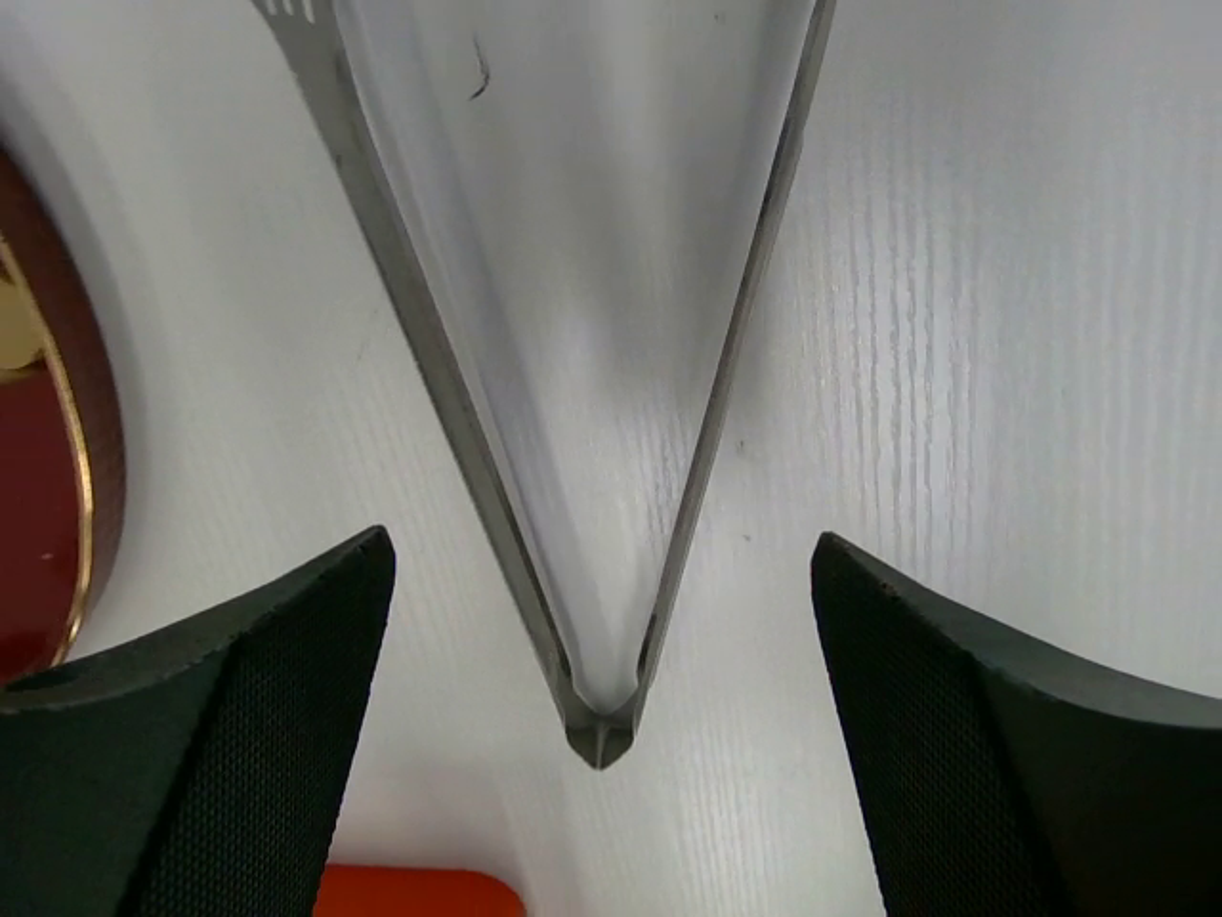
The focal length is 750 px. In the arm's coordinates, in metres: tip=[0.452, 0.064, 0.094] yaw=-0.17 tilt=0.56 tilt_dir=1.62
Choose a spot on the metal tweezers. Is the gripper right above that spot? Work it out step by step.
Metal tweezers: pixel (388, 234)
Going straight down, the gripper lands at: (637, 441)
Offset right in the image ≈ -0.069 m
Offset up in the image ≈ 0.057 m
Image right, in the arm's axes = (cos(yaw), sin(yaw)) = (cos(-0.17), sin(-0.17)) = (0.986, -0.169)
Image up, in the arm's axes = (-sin(yaw), cos(yaw)) = (0.169, 0.986)
Move = offset right × image right + offset up × image up = -0.069 × (0.986, -0.169) + 0.057 × (0.169, 0.986) = (-0.058, 0.068) m
Target = tip + move = (0.452, 0.064) + (-0.058, 0.068) = (0.394, 0.132) m
Length of the move = √((-0.058)² + 0.068²) = 0.089 m
Lined up (within 0.02 m)? 0.089 ≥ 0.02, so no
